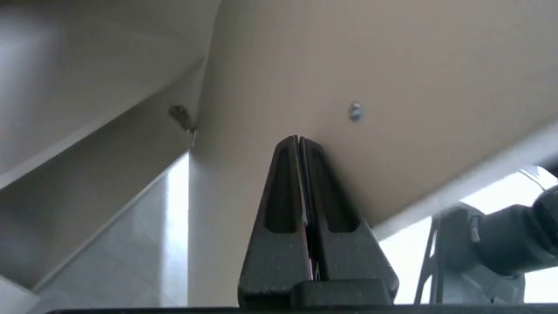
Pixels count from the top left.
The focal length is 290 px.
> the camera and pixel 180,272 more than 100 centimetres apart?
no
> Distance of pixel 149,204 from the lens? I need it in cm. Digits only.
69.1
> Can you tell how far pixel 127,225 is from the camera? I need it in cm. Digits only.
64.9
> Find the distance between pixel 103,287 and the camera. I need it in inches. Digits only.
22.8
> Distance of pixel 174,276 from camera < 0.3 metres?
no
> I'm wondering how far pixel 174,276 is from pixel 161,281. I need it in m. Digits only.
0.029
